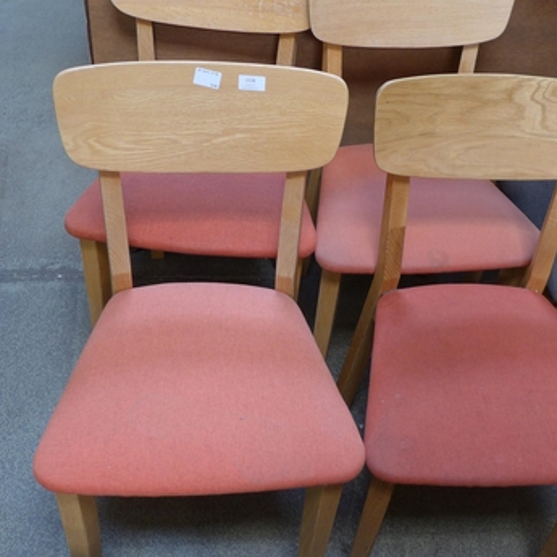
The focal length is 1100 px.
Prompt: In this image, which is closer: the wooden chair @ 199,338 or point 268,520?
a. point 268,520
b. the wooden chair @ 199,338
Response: b. the wooden chair @ 199,338

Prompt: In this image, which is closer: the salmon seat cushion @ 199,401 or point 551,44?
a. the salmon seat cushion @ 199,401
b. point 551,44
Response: a. the salmon seat cushion @ 199,401

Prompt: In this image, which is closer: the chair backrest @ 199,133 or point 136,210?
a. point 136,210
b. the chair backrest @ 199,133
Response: b. the chair backrest @ 199,133

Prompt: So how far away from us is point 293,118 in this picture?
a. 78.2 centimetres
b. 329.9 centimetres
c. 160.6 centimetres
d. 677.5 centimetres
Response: c. 160.6 centimetres

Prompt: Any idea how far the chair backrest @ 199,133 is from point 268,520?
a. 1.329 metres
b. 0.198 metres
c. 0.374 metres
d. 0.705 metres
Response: d. 0.705 metres

